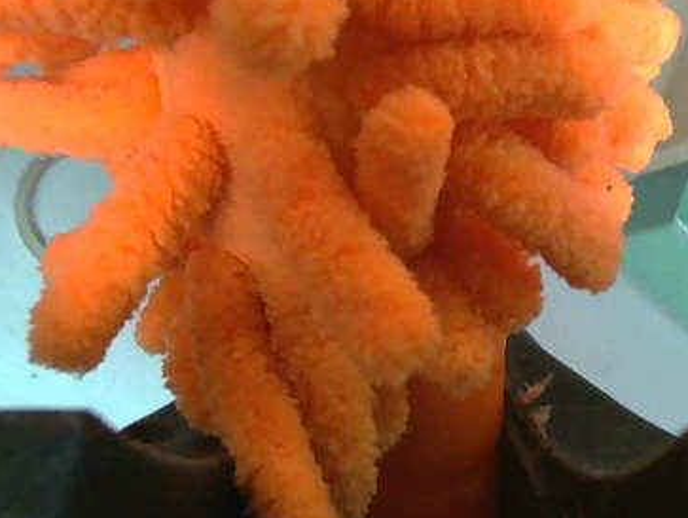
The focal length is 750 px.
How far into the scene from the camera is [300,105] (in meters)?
0.074

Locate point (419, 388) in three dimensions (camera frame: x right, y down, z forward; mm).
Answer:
(9, 15, 88)

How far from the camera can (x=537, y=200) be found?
0.077m

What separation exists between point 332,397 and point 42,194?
431 mm

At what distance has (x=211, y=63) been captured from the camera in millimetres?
73

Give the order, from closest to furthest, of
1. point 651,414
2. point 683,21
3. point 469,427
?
point 469,427 → point 683,21 → point 651,414

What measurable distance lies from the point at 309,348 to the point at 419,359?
0.013 meters

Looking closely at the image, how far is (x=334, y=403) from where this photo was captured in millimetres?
76

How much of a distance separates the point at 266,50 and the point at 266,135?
0.037ft

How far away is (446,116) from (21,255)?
0.431 meters

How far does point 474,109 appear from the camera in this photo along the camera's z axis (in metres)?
0.075

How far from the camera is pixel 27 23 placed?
7.2 cm

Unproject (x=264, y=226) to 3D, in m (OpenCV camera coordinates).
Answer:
(-0.008, -0.003, 0.077)

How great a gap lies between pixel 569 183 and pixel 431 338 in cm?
2.5

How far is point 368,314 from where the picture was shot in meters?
0.069

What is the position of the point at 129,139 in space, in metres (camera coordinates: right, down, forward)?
(-0.023, -0.013, 0.083)

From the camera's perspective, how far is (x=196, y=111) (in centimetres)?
7.7

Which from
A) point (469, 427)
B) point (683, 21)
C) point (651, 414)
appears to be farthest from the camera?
point (651, 414)

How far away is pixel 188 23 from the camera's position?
0.071 m

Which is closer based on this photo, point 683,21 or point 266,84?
point 266,84

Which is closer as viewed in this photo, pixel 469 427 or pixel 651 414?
pixel 469 427

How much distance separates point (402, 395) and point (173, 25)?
0.146ft

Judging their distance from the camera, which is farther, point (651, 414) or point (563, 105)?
point (651, 414)
